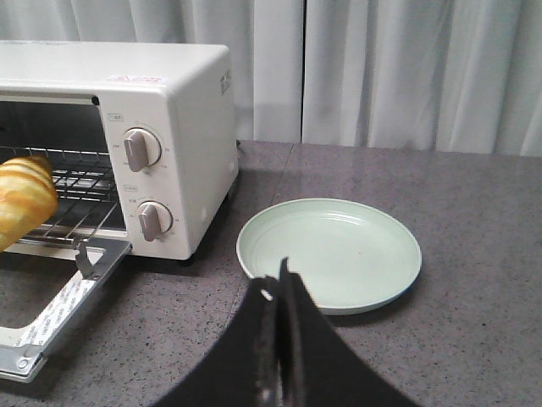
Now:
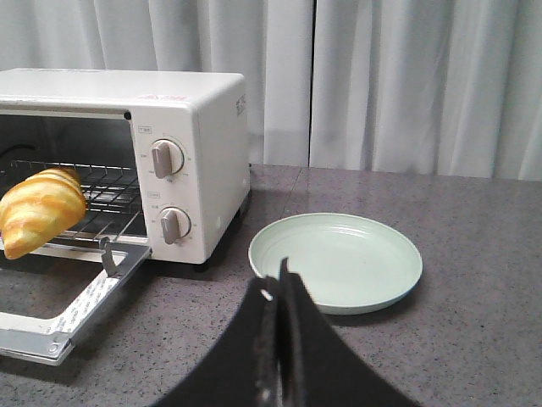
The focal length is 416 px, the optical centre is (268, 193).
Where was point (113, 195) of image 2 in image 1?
[92, 181]
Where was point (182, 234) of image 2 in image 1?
[163, 230]
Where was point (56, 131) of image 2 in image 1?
[26, 110]
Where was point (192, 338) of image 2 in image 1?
[176, 343]
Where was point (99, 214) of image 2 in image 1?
[78, 203]
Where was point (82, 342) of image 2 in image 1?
[57, 351]
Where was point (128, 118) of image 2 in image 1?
[96, 103]
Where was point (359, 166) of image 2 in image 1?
[354, 142]
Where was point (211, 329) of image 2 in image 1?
[197, 332]
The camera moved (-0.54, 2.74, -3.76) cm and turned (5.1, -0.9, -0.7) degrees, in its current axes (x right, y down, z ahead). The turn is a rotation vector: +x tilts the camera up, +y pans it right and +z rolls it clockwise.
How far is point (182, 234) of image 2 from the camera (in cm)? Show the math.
Match in image 1: (163, 230)
Lens distortion: small
Corrected for the turn = (163, 230) rotated by (-5.1, 0.9, 0.7) degrees = (168, 266)
Disparity in y = 266 - 234 = 32 px
Pixels from centre = 266 - 193 = 73 px
Depth = (focal length × move down - pixels from centre × move ahead) / disparity = (416 × 2.74 - 73 × (-3.76)) / 32 = (1139.84 - (-274.48)) / 32 = 1414.32 / 32 = 44.2 cm
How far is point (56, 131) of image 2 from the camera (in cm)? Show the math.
Match in image 1: (26, 110)
Lens distortion: small
Corrected for the turn = (26, 110) rotated by (-5.1, 0.9, 0.7) degrees = (39, 146)
Disparity in x = 39 - 56 = -17 px
Pixels from centre = 39 - 268 = -229 px
Depth = (focal length × move right - pixels from centre × move ahead) / disparity = (416 × (-0.54) - (-229) × (-3.76)) / (-17) = (-224.64 - 861.04) / (-17) = -1085.68 / (-17) = 63.9 cm
